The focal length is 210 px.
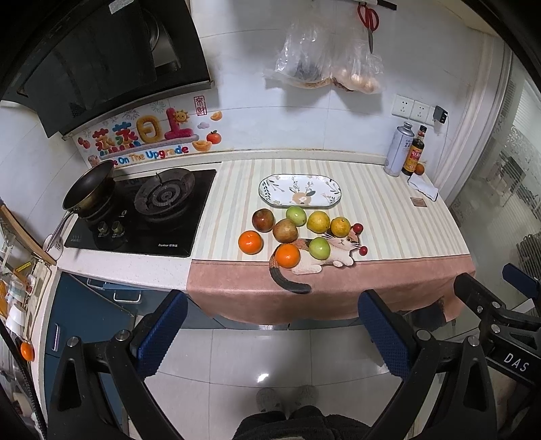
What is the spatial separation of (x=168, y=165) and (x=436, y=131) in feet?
4.11

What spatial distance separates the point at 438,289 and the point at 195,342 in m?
1.30

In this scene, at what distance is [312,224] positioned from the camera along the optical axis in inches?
22.85

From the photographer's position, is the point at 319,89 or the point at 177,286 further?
the point at 319,89

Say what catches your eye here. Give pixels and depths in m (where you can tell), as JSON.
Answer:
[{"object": "empty oval patterned plate", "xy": [300, 190], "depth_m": 0.711}, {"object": "cat-shaped mat", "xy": [333, 256], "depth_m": 0.557}, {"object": "gas hob", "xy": [145, 213], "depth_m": 0.617}, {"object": "frying pan", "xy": [89, 186]}]

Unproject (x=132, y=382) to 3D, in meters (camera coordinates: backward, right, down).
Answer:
(-0.041, -0.045, 0.049)

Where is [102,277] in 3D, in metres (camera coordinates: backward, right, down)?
(-0.517, -0.574, 0.161)

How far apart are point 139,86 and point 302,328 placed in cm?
135.4

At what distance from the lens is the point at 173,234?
2.005 feet

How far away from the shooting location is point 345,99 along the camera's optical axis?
0.62 metres

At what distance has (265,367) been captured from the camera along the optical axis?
1.01 meters

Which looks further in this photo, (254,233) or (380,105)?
(380,105)

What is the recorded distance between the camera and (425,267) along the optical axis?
20.19 inches

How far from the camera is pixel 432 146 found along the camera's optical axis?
0.71 metres

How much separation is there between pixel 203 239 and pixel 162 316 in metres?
0.54

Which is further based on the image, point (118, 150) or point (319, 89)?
point (118, 150)

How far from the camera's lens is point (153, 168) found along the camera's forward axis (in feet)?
2.77

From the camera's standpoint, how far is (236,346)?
109.0 cm
